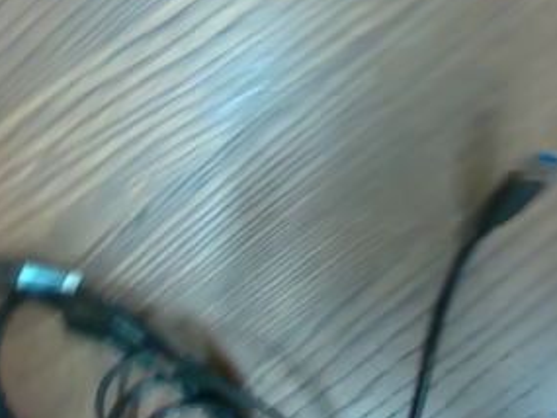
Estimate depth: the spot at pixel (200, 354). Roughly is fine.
roughly 31 centimetres

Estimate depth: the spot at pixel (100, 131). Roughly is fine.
roughly 30 centimetres

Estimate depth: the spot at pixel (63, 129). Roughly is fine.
roughly 30 centimetres

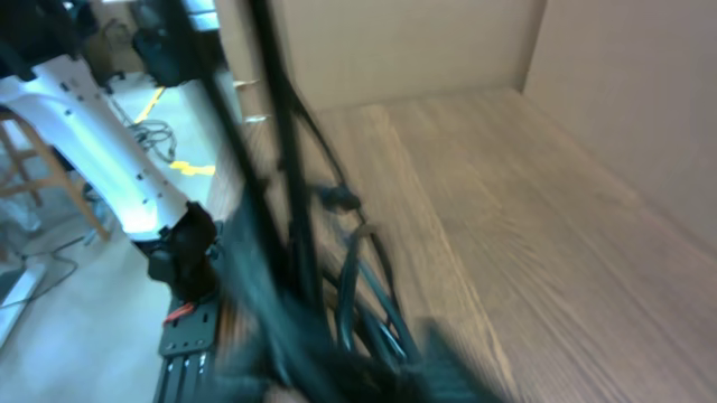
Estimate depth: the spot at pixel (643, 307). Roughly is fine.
roughly 49 centimetres

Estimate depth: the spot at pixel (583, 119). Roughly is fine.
roughly 79 centimetres

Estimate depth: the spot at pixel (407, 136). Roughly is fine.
roughly 87 centimetres

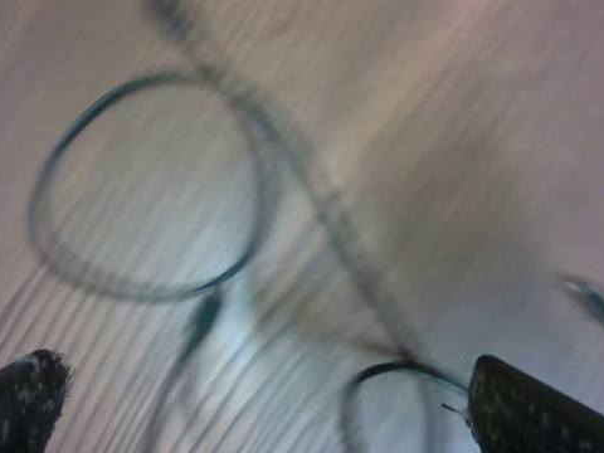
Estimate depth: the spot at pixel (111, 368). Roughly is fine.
roughly 23 centimetres

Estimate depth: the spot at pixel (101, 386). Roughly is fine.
roughly 23 centimetres

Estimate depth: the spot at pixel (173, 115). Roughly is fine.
roughly 23 centimetres

